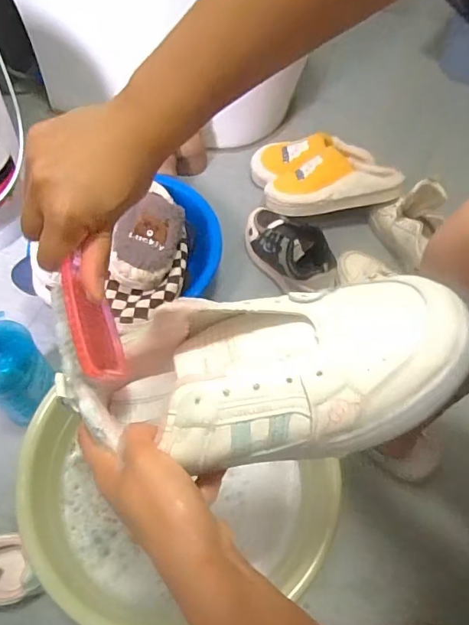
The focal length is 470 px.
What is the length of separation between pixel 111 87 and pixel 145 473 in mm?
1108

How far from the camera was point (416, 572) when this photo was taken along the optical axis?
0.665 meters

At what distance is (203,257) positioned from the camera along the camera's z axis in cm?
85.0

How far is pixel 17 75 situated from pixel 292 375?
3.757 feet

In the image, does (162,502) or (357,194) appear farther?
(357,194)

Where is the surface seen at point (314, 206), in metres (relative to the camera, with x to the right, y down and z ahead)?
(0.143, -0.189, 0.926)

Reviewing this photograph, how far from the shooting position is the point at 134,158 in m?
0.307

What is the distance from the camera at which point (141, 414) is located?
13.55 inches

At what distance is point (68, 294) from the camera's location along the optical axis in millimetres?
306

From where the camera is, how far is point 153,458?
0.854ft

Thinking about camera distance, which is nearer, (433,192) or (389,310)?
(389,310)

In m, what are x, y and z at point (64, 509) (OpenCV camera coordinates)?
(-0.235, 0.275, 0.610)

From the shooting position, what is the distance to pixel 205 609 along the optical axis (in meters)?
0.219

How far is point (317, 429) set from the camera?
10.75 inches

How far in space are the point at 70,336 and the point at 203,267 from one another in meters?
0.566

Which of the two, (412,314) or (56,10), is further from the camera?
(56,10)

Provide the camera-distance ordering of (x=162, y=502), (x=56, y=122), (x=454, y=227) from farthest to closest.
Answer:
(x=454, y=227) → (x=56, y=122) → (x=162, y=502)

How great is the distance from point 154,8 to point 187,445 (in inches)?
39.58

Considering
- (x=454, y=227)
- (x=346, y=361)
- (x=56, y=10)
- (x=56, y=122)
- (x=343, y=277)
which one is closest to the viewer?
(x=346, y=361)

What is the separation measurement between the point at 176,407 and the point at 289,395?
6.5cm

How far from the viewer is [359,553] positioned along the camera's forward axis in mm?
680

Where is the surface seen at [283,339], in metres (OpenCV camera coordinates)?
(0.028, 0.018, 0.292)

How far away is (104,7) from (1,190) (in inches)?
17.40
